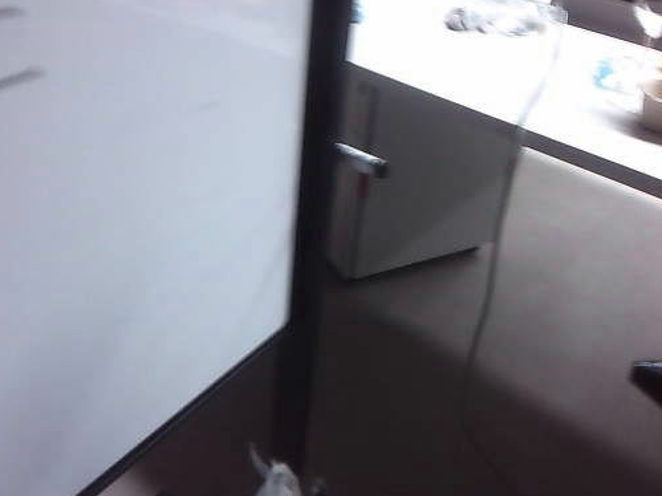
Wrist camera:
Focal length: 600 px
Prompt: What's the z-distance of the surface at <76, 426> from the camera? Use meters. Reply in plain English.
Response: The surface at <76, 426> sits 0.404 meters from the camera.

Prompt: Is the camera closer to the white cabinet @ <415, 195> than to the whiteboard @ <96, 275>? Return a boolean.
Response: false

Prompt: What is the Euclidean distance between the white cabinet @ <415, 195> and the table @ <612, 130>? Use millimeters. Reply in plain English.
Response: Between the white cabinet @ <415, 195> and the table @ <612, 130>, the distance is 773 millimeters.

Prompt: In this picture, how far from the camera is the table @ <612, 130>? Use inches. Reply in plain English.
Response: The z-distance from the camera to the table @ <612, 130> is 33.8 inches.

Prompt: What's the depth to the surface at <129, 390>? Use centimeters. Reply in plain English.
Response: In this image, the depth of the surface at <129, 390> is roughly 43.4 centimeters.

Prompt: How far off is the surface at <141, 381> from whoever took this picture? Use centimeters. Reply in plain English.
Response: Measured from the camera, the surface at <141, 381> is 44.2 centimeters away.

